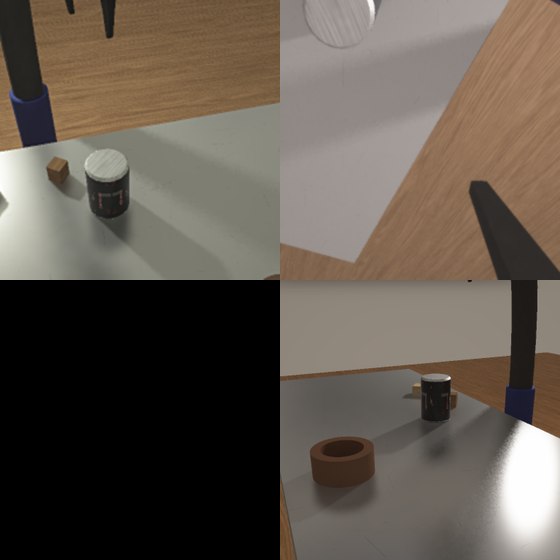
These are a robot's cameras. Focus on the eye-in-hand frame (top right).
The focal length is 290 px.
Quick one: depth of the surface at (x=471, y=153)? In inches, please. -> ~60.1 in.
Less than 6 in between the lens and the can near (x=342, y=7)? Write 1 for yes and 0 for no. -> 0
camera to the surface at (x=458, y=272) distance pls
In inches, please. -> ~86.1 in.
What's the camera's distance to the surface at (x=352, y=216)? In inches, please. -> ~25.2 in.
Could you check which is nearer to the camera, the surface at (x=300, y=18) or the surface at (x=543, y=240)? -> The surface at (x=300, y=18).
